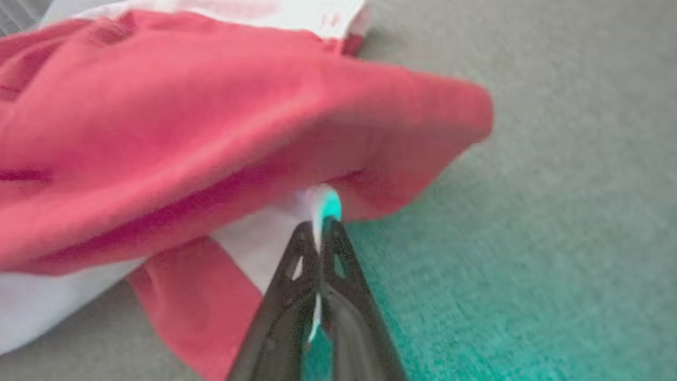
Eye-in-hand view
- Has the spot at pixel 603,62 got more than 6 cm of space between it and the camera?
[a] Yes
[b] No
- a
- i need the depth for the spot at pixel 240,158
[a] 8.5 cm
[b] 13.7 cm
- a
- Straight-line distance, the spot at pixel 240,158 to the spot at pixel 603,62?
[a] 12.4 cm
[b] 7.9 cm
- a
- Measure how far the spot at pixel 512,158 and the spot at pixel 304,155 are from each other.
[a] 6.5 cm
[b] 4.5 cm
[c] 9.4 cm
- a
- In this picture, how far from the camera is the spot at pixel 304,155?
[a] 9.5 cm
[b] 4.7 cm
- a
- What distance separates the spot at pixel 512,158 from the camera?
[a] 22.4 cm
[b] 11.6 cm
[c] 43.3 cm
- b
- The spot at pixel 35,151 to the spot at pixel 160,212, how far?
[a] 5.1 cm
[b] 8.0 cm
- a
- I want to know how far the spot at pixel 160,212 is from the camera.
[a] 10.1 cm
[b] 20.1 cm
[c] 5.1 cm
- a
